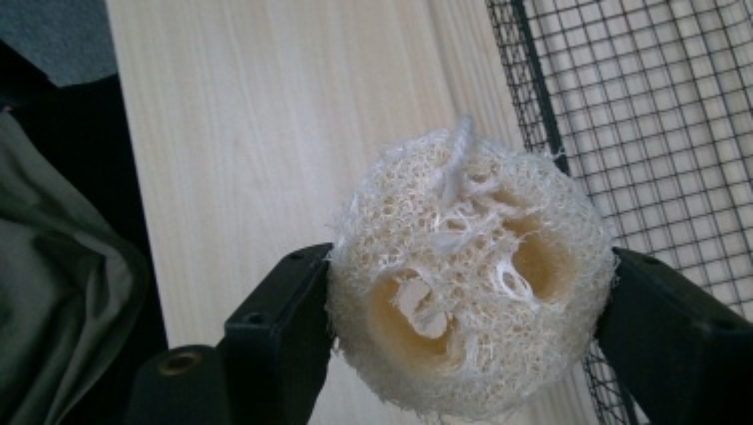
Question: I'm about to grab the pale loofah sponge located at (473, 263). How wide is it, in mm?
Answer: 50 millimetres

